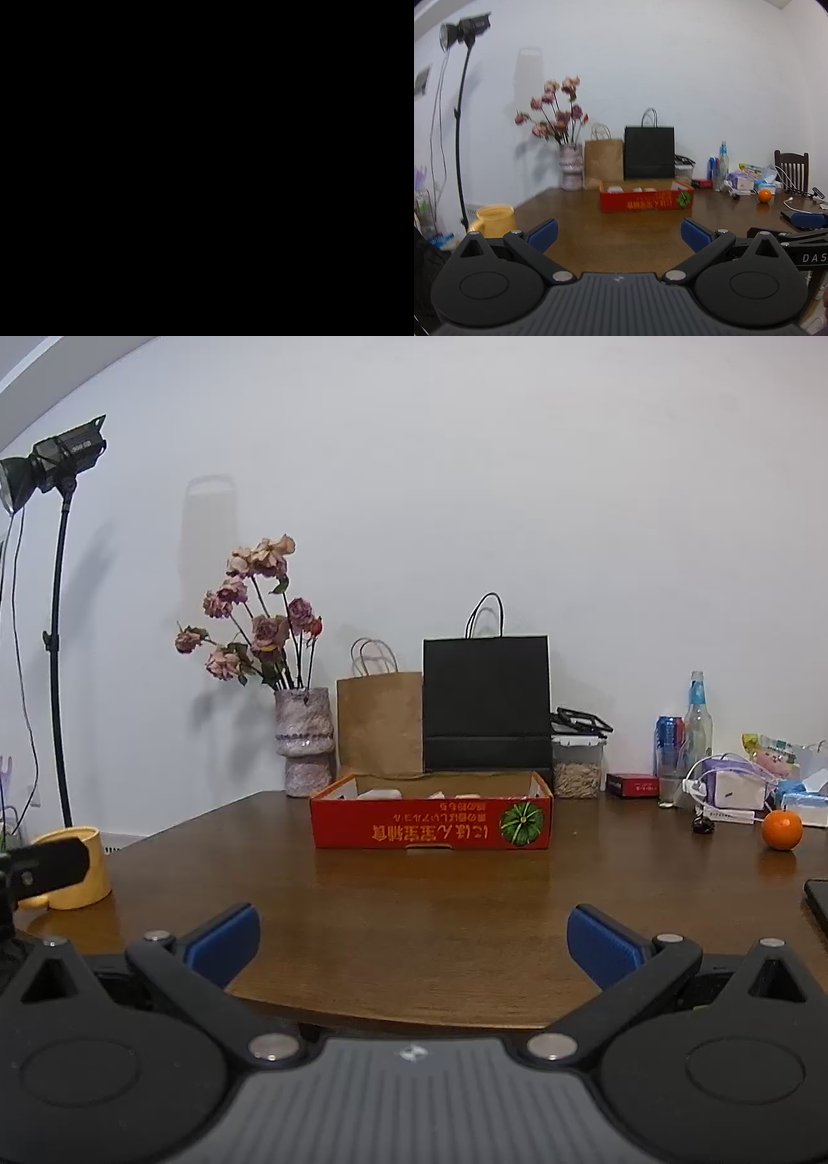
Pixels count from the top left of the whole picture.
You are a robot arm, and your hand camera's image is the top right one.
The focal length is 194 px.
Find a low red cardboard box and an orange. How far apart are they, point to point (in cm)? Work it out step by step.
Low red cardboard box: pixel (646, 201), depth: about 63.5 cm
Orange: pixel (764, 196), depth: about 62.9 cm
Offset across the image: about 50.9 cm
Depth offset = 63.5 - 62.9 = 0.6 cm
Distance = sqrt(offset across the image^2 + depth offset^2) = sqrt(50.9^2 + 0.6^2) = 50.9 cm
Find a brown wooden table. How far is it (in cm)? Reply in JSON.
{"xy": [621, 232], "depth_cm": 47.5}
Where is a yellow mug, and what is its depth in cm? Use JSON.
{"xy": [495, 219], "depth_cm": 33.5}
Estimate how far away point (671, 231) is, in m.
0.47
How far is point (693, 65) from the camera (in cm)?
99.9
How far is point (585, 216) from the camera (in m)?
0.59
